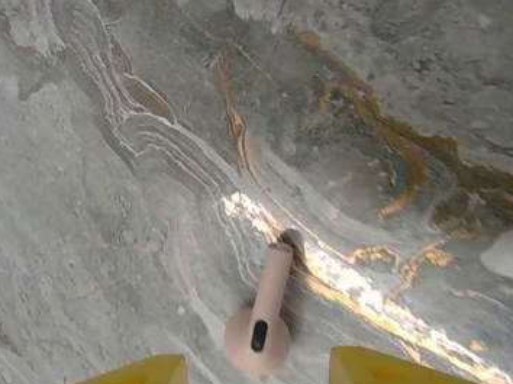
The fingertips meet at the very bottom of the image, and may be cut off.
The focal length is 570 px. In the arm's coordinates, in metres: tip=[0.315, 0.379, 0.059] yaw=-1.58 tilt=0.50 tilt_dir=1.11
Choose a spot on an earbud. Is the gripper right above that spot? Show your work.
Earbud: pixel (257, 338)
Where the gripper would land: (335, 278)
Error right in the image ≈ -0.013 m
Error up in the image ≈ -0.011 m
Image right, in the arm's axes = (cos(yaw), sin(yaw)) = (cos(-1.58), sin(-1.58)) = (-0.009, -1.000)
Image up, in the arm's axes = (-sin(yaw), cos(yaw)) = (1.000, -0.009)
Move = error right × image right + error up × image up = -0.013 × (-0.009, -1.000) + (-0.011) × (1.000, -0.009) = (-0.011, 0.013) m
New position = tip + move = (0.315, 0.379) + (-0.011, 0.013) = (0.304, 0.392) m
Length of the move = √((-0.011)² + 0.013²) = 0.017 m
Lined up (within 0.02 m)? 0.017 < 0.02, so yes
